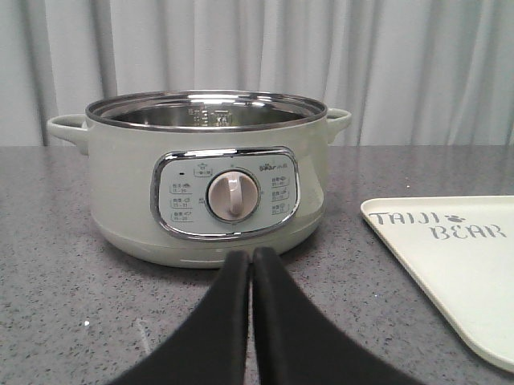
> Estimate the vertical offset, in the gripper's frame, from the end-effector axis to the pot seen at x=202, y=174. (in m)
In the gripper's frame, the vertical correction needed to align with the pot seen at x=202, y=174 is 0.037 metres down.
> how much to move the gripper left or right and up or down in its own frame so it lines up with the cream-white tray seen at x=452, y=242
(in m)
It's 0.213 metres right and 0.141 metres down in the gripper's frame.
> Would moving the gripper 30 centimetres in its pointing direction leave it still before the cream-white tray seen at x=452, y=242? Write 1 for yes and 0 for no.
0
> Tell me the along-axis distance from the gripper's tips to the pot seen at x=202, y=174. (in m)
I'd say 0.180 metres.
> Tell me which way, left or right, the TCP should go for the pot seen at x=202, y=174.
Easy: left.
